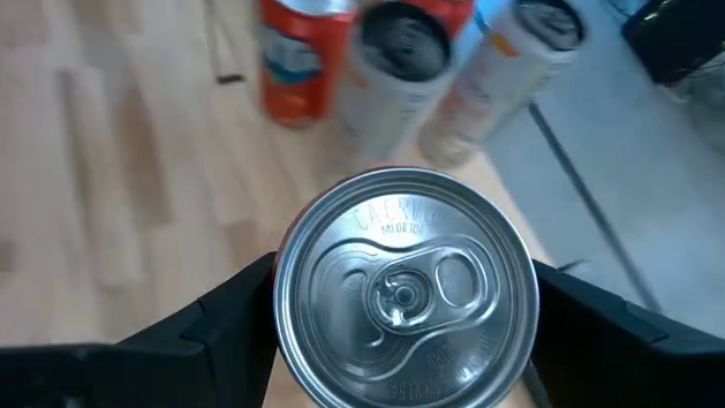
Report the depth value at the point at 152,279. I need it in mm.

About 394 millimetres.

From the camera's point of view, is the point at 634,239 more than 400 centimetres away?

nope

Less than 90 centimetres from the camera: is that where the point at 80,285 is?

yep

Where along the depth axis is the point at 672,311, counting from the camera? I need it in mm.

Somewhere near 1637 millimetres.

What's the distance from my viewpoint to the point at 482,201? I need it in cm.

Estimated at 8.7 centimetres.

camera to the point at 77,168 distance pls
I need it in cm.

It's about 41.9 centimetres away.

